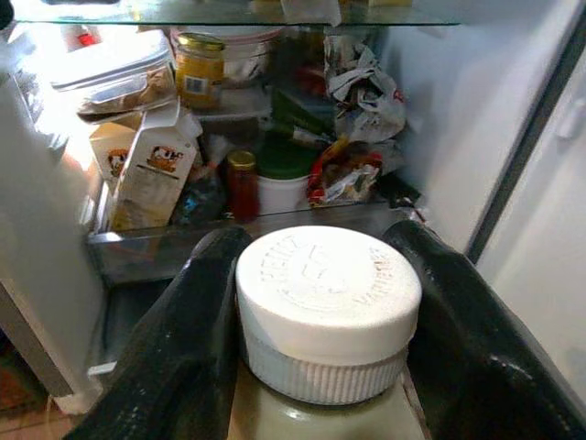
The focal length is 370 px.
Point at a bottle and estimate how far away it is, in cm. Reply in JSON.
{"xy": [243, 181], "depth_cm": 51.1}
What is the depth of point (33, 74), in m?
0.395
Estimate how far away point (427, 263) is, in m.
0.072
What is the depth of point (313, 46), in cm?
57.0
